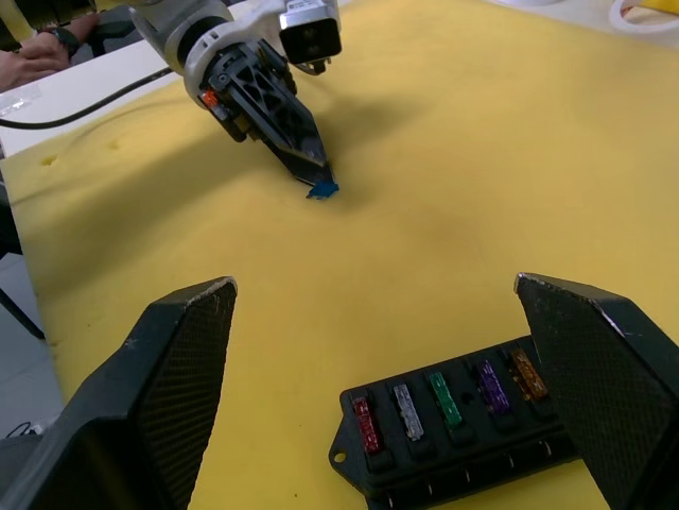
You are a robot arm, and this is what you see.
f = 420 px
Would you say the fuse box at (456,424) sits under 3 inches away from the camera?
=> no
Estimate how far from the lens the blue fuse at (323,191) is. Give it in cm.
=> The camera is 28.0 centimeters from the blue fuse at (323,191).
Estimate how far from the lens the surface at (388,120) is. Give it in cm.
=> The depth is 33.0 centimeters.
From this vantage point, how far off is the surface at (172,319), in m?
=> Roughly 0.070 meters.
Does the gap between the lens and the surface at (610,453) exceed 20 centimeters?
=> no
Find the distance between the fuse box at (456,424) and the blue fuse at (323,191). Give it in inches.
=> Around 6.9 inches.
